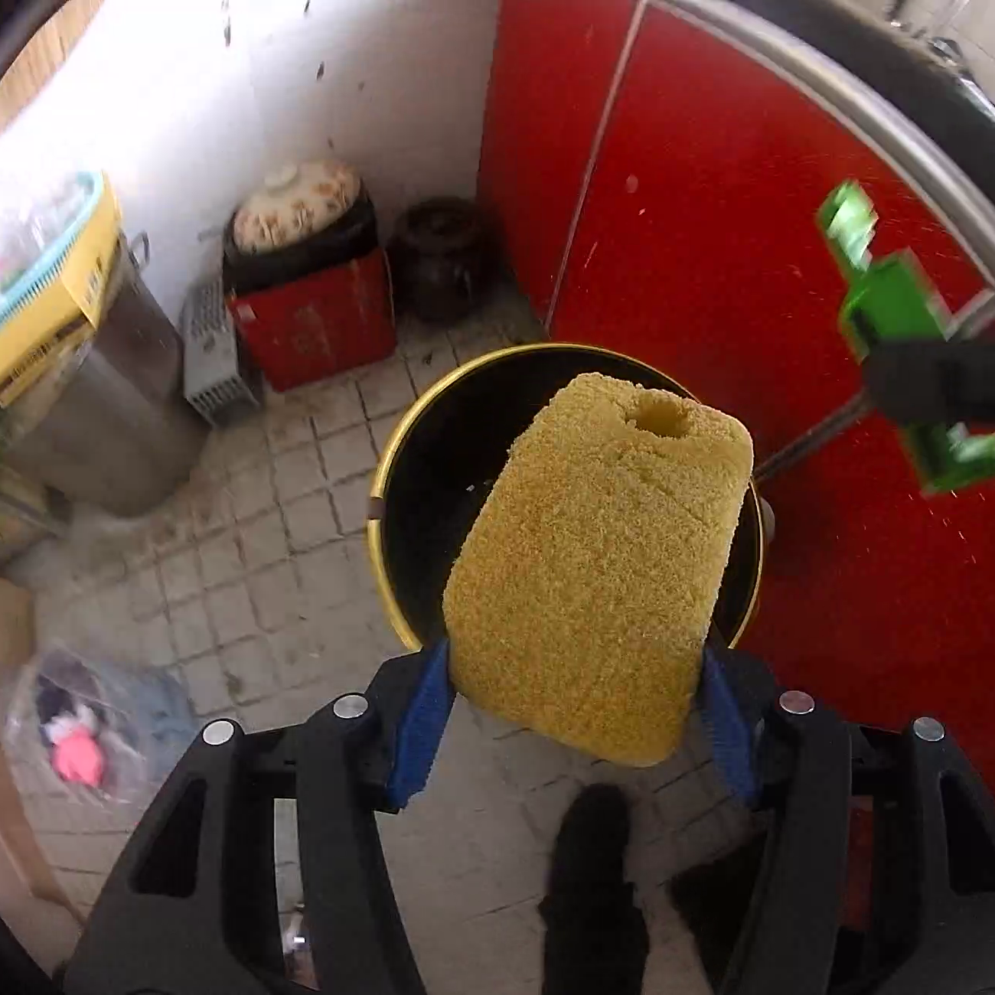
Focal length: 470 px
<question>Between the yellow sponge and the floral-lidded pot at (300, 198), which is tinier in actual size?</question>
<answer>the yellow sponge</answer>
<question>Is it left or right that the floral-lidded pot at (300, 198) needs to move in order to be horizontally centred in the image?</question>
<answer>right</answer>
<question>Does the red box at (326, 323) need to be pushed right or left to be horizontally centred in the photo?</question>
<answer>right</answer>
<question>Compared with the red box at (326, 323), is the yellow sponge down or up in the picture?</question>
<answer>down</answer>
